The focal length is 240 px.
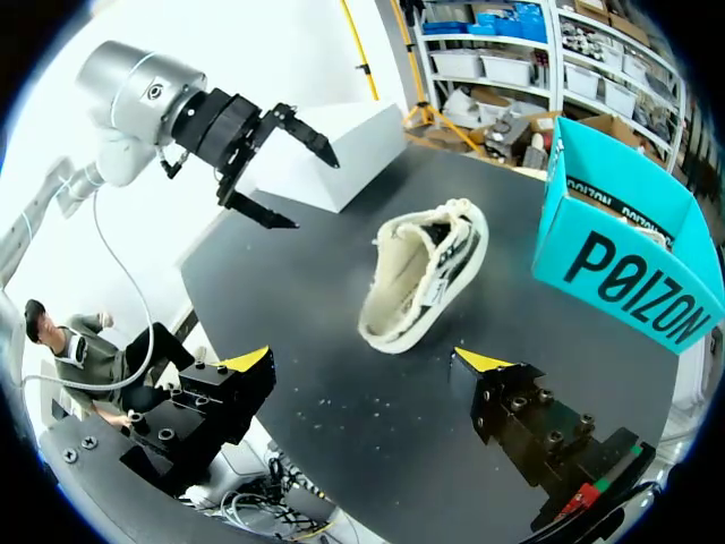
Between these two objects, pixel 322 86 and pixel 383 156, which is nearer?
pixel 383 156

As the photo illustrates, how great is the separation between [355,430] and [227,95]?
398 mm

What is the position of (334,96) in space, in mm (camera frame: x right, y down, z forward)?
(-239, -1419, 1587)

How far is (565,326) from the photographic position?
0.766ft

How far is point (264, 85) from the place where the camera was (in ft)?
3.782

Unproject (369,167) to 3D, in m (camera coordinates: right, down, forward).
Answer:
(0.014, -0.234, 0.512)

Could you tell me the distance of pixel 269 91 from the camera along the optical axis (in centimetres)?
120.1

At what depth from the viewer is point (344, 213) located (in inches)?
19.27

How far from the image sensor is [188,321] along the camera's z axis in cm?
142.5

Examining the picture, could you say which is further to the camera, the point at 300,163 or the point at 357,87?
the point at 357,87

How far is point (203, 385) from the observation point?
6.1 cm

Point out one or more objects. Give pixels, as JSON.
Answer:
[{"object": "shoe", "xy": [425, 272]}, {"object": "teal shoebox", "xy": [629, 251]}]

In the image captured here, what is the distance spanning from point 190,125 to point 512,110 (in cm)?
230.5

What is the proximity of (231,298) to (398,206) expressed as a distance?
39.0 centimetres

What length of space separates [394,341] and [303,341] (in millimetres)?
150

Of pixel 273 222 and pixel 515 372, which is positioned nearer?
pixel 515 372

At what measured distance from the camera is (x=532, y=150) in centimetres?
120.9

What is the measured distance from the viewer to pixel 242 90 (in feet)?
3.512
